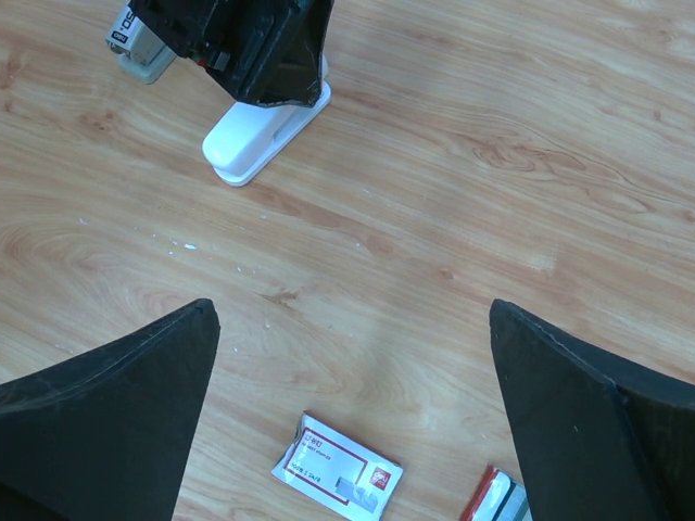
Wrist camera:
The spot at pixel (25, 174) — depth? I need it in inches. Roughly 13.3 inches
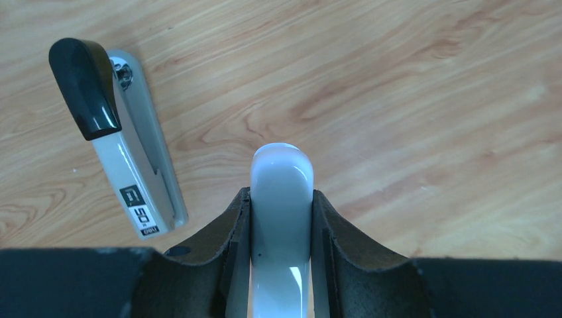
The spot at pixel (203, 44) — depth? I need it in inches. Roughly 9.3 inches
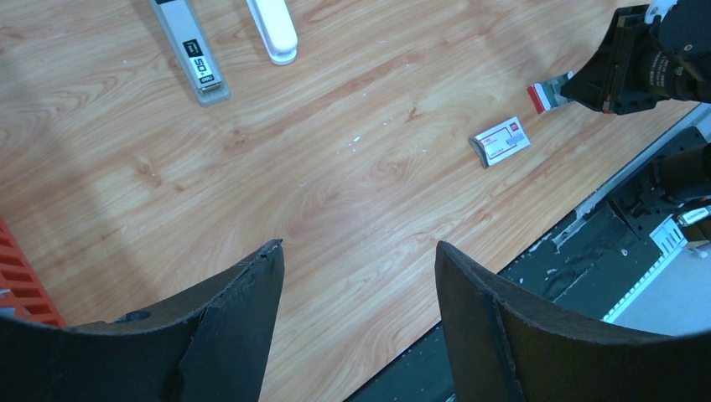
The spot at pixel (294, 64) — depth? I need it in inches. Roughly 15.6 inches
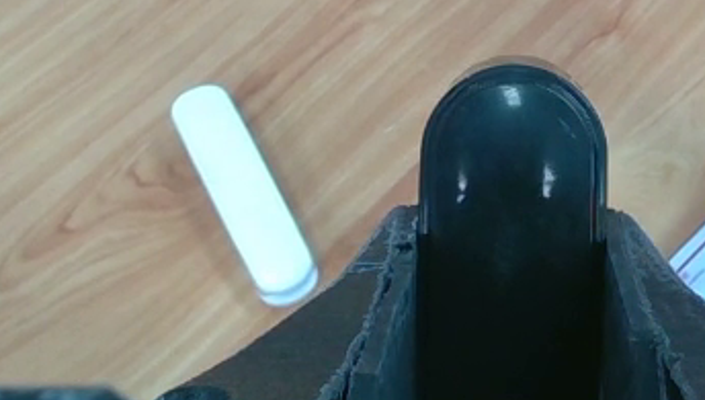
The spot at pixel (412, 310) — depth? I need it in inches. Roughly 4.4 inches
